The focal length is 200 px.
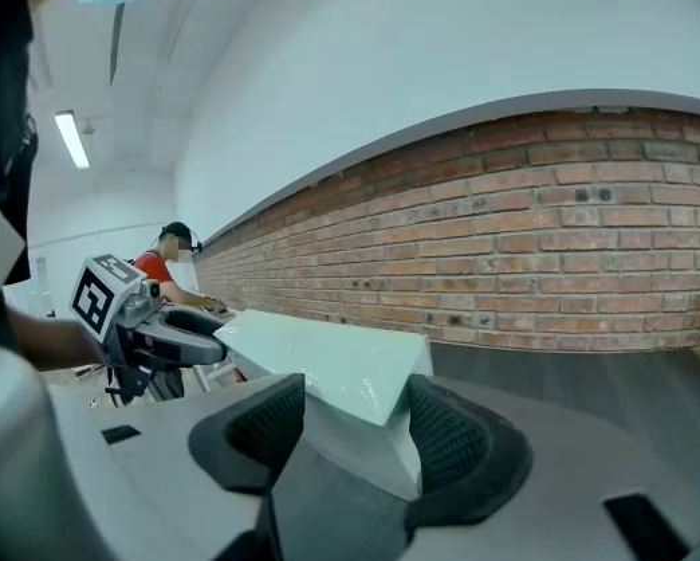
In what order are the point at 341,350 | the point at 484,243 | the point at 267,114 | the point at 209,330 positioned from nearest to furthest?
the point at 341,350, the point at 209,330, the point at 484,243, the point at 267,114

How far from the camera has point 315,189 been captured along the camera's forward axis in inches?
34.89

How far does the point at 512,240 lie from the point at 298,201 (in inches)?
36.59

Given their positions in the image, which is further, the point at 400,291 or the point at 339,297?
the point at 339,297

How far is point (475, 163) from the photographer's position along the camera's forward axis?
0.476 metres

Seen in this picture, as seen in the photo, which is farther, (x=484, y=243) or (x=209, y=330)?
(x=484, y=243)

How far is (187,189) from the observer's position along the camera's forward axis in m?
2.092

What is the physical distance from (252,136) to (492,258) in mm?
1238

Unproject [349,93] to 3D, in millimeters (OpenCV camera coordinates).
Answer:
(-8, -604, 512)

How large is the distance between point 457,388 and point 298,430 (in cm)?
7.5

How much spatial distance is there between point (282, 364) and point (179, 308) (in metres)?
0.218

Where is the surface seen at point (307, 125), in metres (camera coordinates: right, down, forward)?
(-0.165, -0.586, 0.650)

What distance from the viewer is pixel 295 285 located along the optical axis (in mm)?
1146

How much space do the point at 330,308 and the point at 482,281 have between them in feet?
2.247

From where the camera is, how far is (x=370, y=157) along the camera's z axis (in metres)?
0.679

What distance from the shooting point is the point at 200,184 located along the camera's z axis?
1.632m

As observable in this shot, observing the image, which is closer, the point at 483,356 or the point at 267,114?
the point at 483,356

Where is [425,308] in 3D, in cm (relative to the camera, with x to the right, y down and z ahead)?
(26.6, 9.8, 68.3)

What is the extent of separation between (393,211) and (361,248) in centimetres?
20.0

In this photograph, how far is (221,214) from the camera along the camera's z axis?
1339 millimetres

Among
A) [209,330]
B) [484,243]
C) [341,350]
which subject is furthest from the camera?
[484,243]

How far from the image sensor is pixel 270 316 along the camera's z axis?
0.527ft

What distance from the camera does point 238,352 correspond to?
14.5cm
